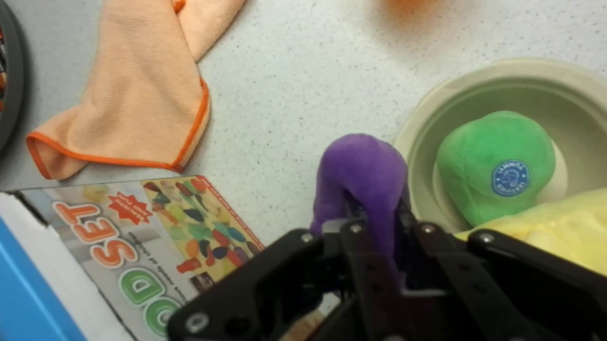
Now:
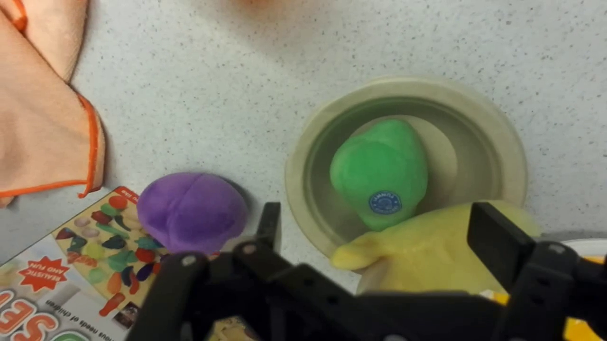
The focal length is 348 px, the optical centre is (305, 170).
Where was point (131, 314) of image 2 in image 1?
[206, 284]
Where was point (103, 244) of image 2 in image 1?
[184, 210]
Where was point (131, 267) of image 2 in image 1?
[207, 241]
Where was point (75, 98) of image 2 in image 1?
[197, 76]
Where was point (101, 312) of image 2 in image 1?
[178, 268]
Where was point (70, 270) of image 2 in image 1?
[154, 216]
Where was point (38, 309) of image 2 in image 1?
[120, 235]
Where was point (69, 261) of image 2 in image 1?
[153, 209]
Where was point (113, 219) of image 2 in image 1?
[193, 195]
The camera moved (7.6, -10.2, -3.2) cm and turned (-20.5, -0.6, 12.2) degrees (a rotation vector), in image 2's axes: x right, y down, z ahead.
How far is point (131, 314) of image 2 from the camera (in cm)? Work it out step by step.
Match in image 1: (206, 284)
Lens distortion: small
Without the rotation = (206, 284) rotated by (20.5, 0.6, -12.2) degrees = (227, 173)
Disparity in y = 173 − 314 = -141 px
Pixels from centre = 173 − 170 = 3 px
Depth = (focal length × move down − pixels from centre × move ahead) ÷ disparity = (348 × (-10.2) − 3 × (-3.2)) ÷ (-141) = (-3549.6 − (-9.6)) ÷ (-141) = -3540 ÷ (-141) = 25.1 cm
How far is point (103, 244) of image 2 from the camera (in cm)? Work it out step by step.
Match in image 1: (184, 210)
Lens distortion: small
Without the rotation = (184, 210) rotated by (20.5, 0.6, -12.2) degrees = (185, 110)
Disparity in y = 110 − 244 = -134 px
Pixels from centre = 110 − 170 = -60 px
Depth = (focal length × move down − pixels from centre × move ahead) ÷ disparity = (348 × (-10.2) − (-60) × (-3.2)) ÷ (-134) = (-3549.6 − 192) ÷ (-134) = -3741.6 ÷ (-134) = 27.9 cm
